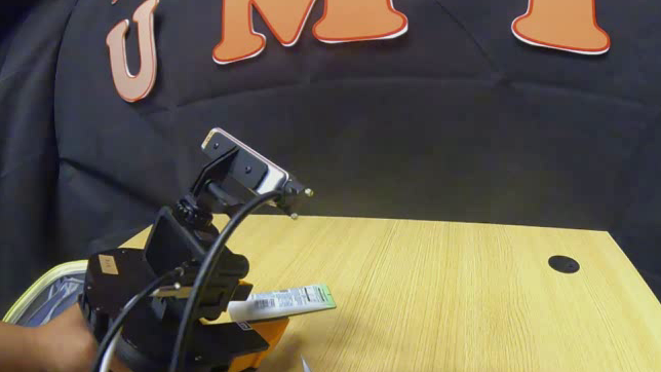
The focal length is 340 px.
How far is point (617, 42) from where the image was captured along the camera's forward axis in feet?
1.07

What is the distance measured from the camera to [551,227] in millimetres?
518

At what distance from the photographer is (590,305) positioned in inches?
12.16

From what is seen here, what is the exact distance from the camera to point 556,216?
504 mm

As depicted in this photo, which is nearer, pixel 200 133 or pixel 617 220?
pixel 617 220

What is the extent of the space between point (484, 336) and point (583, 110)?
0.42 meters

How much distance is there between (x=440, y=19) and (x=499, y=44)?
0.10 m

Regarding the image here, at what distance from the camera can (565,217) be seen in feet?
1.63

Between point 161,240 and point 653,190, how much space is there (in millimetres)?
719

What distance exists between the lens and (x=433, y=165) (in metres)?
0.56

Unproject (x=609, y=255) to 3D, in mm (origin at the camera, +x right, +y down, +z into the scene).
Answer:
(468, 110, 403)

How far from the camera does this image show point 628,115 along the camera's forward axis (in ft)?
1.21

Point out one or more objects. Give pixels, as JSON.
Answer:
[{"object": "white tube", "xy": [280, 301]}, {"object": "suitcase", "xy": [43, 307]}, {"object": "cable", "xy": [187, 315]}]

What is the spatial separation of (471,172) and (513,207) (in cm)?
11.1

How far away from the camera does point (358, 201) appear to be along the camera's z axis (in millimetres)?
652

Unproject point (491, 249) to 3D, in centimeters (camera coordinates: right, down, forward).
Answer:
(26.3, 11.2, 48.8)

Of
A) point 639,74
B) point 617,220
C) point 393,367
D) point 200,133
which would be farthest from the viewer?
point 200,133

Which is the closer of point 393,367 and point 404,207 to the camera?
point 393,367
